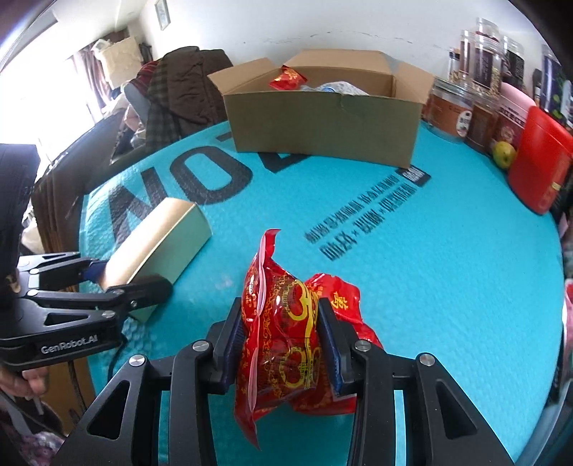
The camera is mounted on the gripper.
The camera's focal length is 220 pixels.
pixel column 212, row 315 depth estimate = 0.14 metres.
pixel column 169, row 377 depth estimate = 0.06 metres.
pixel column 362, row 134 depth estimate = 0.21 metres.
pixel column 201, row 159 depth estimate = 0.28 metres.
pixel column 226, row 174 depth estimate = 0.25 metres.
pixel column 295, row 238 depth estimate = 0.18 metres.
